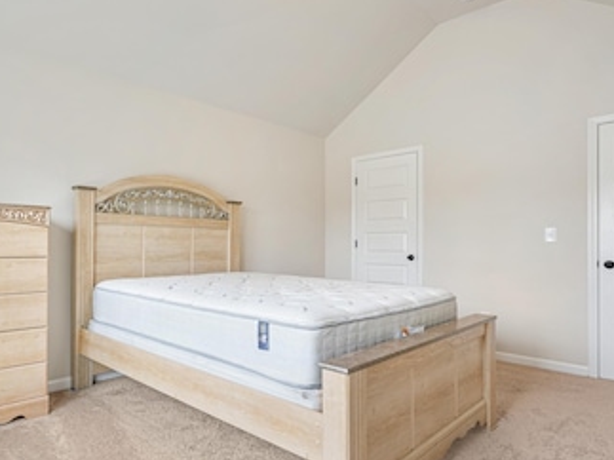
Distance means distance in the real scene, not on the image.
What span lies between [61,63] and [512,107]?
348 cm

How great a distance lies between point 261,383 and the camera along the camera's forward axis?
1.72 metres

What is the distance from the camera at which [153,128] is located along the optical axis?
3.39 metres

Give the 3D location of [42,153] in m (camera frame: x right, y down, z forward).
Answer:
(-1.71, -0.50, 2.69)

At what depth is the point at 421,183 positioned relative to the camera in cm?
444

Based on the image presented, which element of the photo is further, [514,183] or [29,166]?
[514,183]

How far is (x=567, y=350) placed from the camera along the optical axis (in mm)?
3792

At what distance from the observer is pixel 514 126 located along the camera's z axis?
405 centimetres

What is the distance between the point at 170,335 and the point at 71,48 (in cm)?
200

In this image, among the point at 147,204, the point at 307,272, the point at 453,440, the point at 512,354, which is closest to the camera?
the point at 453,440

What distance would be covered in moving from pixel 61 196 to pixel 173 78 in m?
1.26

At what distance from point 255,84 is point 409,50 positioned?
1.57 m

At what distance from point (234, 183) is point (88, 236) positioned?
157 centimetres

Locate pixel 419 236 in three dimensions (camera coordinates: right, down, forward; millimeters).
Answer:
(980, 67, 4455)

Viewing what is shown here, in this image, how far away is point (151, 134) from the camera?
11.1 feet

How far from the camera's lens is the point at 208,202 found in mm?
3713

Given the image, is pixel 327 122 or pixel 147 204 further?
pixel 327 122

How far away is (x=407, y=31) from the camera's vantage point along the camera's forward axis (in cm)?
422

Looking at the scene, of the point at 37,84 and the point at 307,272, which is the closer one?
the point at 37,84

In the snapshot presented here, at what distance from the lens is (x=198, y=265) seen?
3551 mm

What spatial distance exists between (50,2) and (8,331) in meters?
1.87

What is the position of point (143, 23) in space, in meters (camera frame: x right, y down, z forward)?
(-1.09, -1.34, 2.85)

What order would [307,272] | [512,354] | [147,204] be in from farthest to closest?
[307,272] > [512,354] > [147,204]
